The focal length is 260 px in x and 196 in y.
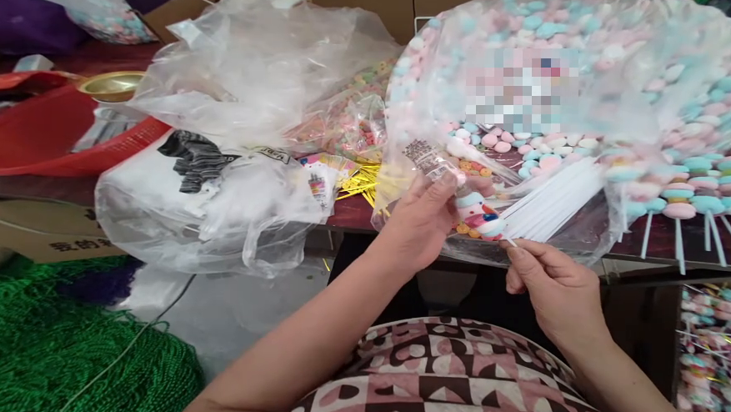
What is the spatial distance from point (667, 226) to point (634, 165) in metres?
0.12

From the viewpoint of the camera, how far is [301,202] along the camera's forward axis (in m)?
0.41

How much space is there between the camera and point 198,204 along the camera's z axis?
16.63 inches

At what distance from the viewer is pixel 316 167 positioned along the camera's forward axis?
433 millimetres

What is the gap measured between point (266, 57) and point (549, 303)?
49.8cm

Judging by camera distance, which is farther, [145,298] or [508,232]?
[145,298]

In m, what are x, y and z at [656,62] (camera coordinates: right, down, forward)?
(0.355, -0.232, 0.248)

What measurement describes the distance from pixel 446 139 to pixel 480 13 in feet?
0.82

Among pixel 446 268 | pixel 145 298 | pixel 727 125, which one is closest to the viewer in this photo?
pixel 727 125

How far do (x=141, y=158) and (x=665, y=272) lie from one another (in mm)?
982

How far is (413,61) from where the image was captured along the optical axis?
1.339ft

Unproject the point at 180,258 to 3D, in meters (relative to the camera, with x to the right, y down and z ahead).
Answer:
(-0.235, 0.088, 0.392)

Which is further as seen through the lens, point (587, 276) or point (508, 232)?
point (508, 232)

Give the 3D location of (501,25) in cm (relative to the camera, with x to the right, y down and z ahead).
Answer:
(21.0, -37.2, 34.9)

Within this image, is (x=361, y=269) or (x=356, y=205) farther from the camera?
(x=356, y=205)

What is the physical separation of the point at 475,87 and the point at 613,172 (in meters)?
0.27

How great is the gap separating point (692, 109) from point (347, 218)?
1.681 feet

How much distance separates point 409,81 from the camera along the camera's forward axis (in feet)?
1.34

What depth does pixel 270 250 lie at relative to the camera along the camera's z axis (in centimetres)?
38.1

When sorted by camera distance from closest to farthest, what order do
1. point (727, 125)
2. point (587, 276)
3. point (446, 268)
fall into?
point (587, 276) < point (727, 125) < point (446, 268)

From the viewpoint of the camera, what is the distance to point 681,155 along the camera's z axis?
0.28 m

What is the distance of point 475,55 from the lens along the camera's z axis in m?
0.38

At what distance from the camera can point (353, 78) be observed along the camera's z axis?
474mm
